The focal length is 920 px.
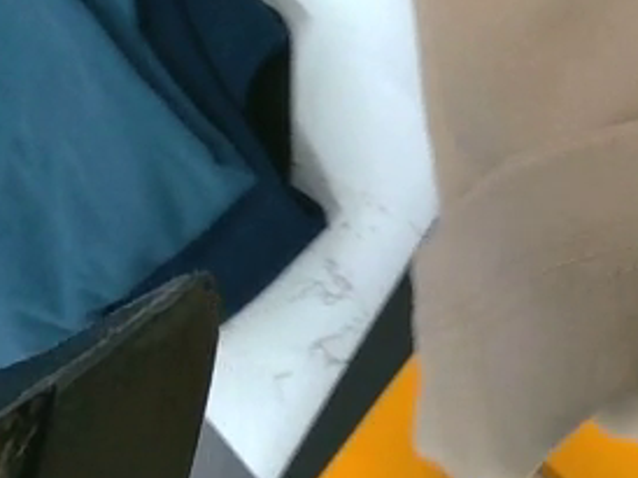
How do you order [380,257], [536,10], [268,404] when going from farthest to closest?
[268,404] → [380,257] → [536,10]

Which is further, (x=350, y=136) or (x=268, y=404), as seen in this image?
(x=268, y=404)

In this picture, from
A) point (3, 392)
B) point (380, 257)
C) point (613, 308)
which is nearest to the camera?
point (3, 392)

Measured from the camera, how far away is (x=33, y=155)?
33.6 cm

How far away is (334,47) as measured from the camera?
0.30 m

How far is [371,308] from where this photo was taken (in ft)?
1.05

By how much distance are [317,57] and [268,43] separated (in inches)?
0.73

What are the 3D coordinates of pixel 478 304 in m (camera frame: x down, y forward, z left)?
(0.012, 0.170, -0.030)

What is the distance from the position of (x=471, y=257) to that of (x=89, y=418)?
0.271ft

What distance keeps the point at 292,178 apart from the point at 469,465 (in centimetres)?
16.7

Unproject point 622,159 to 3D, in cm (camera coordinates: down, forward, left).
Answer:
(-1.4, 15.6, -5.4)

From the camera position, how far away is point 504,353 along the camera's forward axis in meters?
0.17

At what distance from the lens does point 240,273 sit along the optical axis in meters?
0.33

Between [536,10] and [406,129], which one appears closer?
[536,10]

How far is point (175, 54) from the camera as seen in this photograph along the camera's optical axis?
0.993 ft

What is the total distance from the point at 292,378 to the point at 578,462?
0.410ft

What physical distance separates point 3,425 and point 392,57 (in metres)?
0.21

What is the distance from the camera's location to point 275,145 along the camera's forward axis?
32.2 centimetres

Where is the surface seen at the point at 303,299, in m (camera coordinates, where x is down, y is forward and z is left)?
(0.022, 0.343, 0.004)

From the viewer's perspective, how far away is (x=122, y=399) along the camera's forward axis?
0.383 ft

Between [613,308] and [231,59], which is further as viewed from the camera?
[231,59]

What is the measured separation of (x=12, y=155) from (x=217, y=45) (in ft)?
0.31

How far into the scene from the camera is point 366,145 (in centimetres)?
29.9
